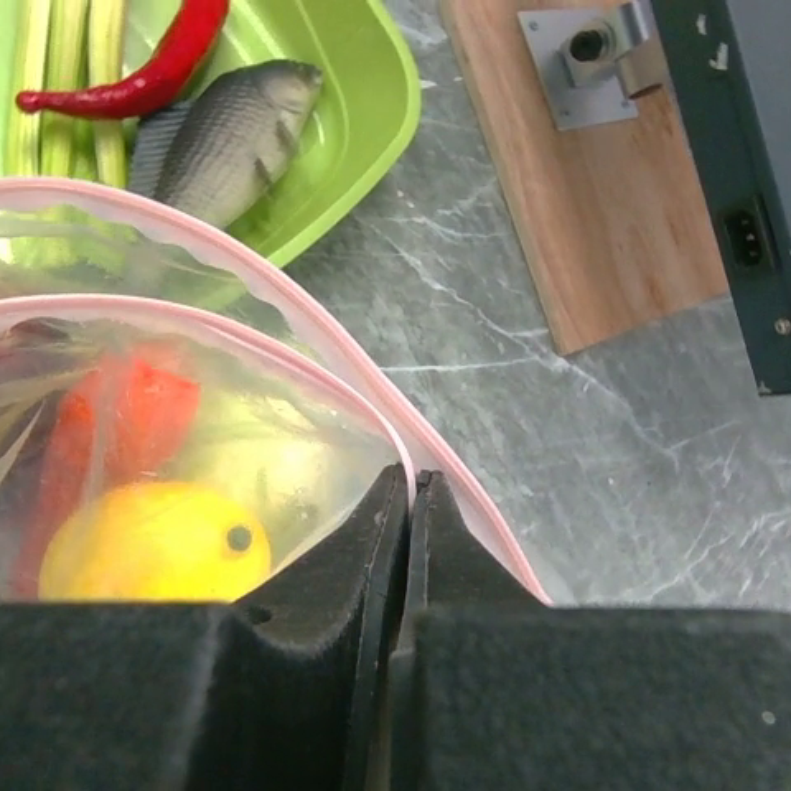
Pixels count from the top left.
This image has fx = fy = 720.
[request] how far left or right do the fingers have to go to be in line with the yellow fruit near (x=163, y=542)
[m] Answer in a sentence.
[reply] It comes to 0.067 metres left.
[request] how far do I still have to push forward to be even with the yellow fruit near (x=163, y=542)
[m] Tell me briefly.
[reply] 0.008 metres forward.
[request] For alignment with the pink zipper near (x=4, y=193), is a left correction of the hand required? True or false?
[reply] true
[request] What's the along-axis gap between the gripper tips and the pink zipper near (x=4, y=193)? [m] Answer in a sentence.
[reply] That'd be 0.034 metres.
